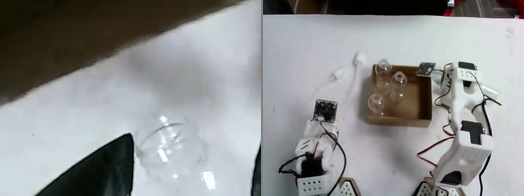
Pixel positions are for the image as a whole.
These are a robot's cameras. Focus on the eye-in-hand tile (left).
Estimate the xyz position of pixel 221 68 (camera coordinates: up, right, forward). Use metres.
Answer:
(0.010, 0.031, 0.141)

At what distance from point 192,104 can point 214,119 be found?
1.0 cm

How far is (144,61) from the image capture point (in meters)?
0.142

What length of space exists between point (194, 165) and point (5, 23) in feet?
0.279

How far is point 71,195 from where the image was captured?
0.110 metres

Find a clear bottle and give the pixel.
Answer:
(182,173)

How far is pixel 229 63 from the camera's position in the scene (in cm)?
14.0

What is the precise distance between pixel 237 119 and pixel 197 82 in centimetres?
2.2

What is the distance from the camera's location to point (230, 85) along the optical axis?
14.3 centimetres

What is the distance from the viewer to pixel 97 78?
0.147m

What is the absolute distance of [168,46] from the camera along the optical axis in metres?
0.139

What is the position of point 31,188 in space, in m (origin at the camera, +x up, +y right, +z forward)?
(-0.036, -0.039, 0.171)

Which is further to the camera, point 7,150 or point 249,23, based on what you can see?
point 7,150

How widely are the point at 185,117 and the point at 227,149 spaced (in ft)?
0.071

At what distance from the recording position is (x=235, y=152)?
156 mm

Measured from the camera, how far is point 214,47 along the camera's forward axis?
0.451 ft

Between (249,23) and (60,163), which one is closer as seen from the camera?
(249,23)
